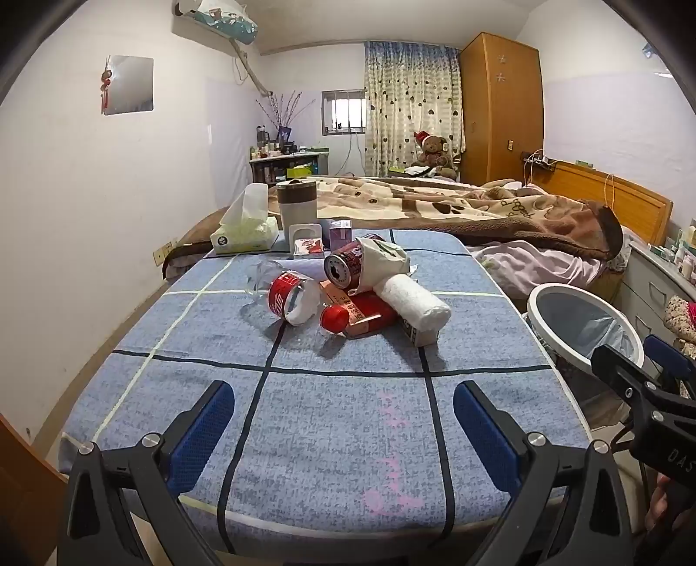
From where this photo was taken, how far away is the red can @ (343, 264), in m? About 0.325 m.
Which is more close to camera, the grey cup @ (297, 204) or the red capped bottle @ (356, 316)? I'd say the red capped bottle.
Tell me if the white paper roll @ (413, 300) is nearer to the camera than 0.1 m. no
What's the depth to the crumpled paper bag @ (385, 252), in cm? It's roughly 32.1 cm from the lens.
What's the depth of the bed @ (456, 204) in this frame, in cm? Estimated at 102.7 cm.
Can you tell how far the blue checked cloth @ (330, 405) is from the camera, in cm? Maybe 22.2 cm.
